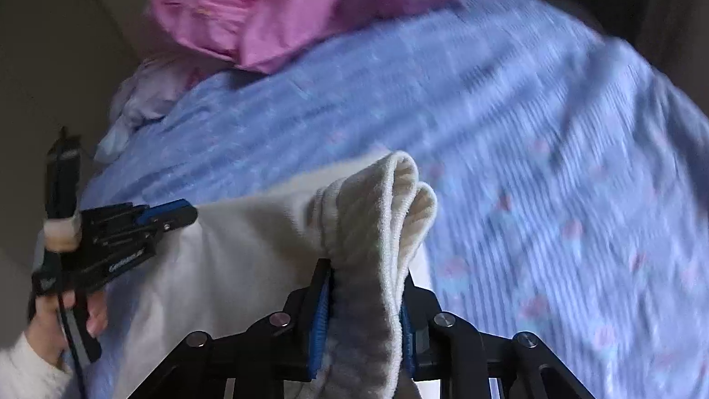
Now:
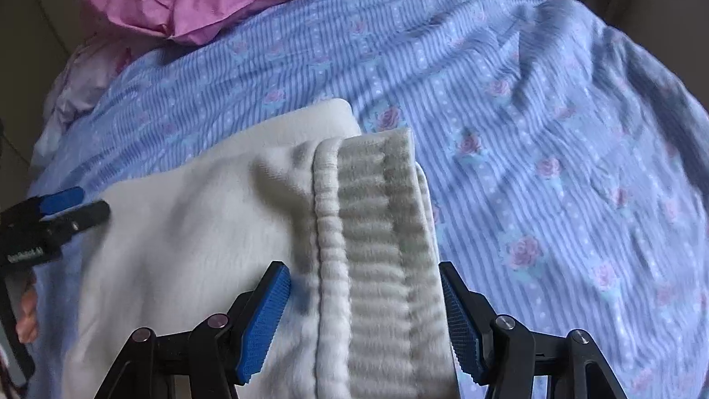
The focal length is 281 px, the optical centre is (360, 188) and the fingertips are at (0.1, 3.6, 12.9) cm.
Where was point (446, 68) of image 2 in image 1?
[491, 122]
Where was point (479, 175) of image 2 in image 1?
[506, 234]
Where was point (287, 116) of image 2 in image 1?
[345, 160]
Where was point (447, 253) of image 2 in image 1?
[467, 304]
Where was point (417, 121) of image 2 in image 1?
[458, 177]
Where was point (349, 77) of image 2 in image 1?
[401, 125]
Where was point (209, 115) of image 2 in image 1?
[275, 147]
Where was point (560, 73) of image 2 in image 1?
[599, 128]
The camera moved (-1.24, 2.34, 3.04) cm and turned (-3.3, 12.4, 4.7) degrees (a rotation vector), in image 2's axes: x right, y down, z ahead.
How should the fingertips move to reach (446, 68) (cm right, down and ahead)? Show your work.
In image 1: (491, 122)
Lens distortion: too large to triangulate
Estimated depth: about 22.5 cm
Right of the camera: about 7.6 cm
Down from the camera: about -10.7 cm
Offset = (right, down, depth) - fingertips = (7.6, -10.7, 22.5) - (0.1, 3.6, 12.9) = (7.5, -14.3, 9.6) cm
Between the fingers? no
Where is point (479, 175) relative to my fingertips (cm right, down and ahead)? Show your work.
In image 1: (506, 234)
Lens distortion: too large to triangulate
Estimated depth: about 17.4 cm
Right of the camera: about 7.8 cm
Down from the camera: about -0.9 cm
Offset = (right, down, depth) - fingertips = (7.8, -0.9, 17.4) - (0.1, 3.6, 12.9) = (7.7, -4.5, 4.5) cm
Between the fingers? no
